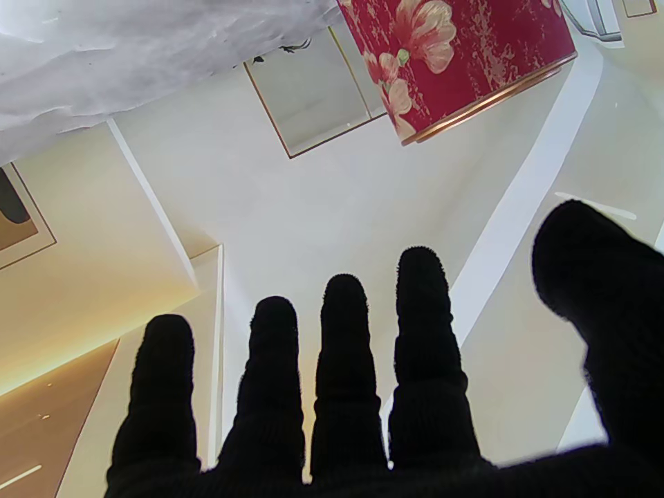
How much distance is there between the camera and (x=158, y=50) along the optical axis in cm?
34.4

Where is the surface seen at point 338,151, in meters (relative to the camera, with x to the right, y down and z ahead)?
(0.009, -0.125, 0.486)

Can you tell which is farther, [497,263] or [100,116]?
[497,263]

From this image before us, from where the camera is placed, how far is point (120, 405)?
45.5 cm

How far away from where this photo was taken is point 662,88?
0.63m

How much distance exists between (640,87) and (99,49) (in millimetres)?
780

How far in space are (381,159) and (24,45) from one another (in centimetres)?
35.5

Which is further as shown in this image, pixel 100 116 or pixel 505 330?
pixel 505 330

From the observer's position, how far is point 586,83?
527 mm

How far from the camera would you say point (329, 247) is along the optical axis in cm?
48.5

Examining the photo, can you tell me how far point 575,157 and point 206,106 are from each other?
50.1cm

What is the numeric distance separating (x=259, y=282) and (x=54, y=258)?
230mm

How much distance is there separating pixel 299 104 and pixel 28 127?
0.890 feet

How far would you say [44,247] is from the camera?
0.45 m

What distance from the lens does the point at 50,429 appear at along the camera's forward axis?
1.471 ft

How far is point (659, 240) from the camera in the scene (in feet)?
1.75

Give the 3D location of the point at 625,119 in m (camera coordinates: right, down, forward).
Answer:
(0.442, -0.195, 0.538)

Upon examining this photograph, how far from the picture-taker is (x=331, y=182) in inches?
19.15

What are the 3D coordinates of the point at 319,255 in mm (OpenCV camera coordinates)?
(-16, 9, 484)

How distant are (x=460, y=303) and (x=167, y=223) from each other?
38.2cm
